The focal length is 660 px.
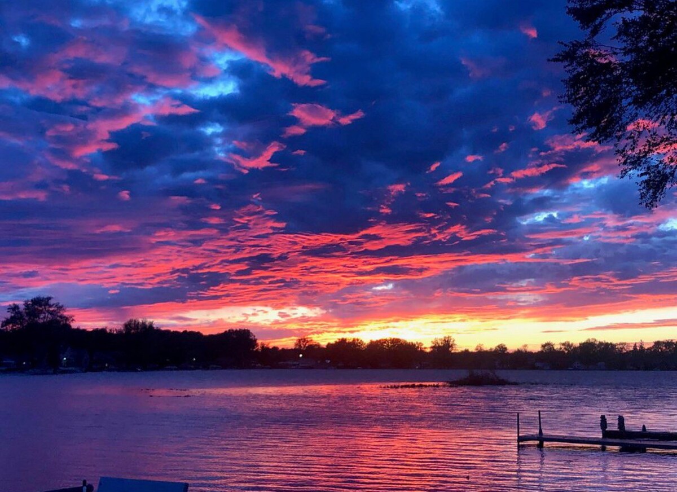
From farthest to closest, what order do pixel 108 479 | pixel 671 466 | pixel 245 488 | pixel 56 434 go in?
pixel 56 434
pixel 671 466
pixel 245 488
pixel 108 479

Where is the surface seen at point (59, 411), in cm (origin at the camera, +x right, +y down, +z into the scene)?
(-3361, 1995, 7950)

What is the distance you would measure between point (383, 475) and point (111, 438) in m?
26.5

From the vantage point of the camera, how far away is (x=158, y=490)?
12234mm

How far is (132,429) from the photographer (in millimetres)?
58312

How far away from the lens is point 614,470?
34.8 m

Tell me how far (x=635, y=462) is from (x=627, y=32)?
2958 cm

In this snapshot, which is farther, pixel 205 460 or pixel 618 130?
pixel 205 460

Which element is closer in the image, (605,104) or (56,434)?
(605,104)

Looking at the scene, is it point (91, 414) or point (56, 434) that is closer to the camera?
point (56, 434)

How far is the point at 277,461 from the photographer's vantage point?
37.4 m

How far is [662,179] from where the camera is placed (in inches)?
681

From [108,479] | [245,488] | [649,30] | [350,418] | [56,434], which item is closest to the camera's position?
[108,479]

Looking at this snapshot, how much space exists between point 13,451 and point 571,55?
42146 mm

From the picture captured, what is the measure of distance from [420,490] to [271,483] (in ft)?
22.6

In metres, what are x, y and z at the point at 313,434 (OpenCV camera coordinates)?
(-2.00, 15.38, 53.78)

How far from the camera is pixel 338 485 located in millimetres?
30094

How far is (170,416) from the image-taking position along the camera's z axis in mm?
73562

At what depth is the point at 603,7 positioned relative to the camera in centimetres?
1630

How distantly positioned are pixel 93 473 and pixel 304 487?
12291 millimetres

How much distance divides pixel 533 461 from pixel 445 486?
1042 centimetres

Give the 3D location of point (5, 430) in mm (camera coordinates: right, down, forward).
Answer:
(-28505, 15836, 56562)

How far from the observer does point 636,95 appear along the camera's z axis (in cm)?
1655
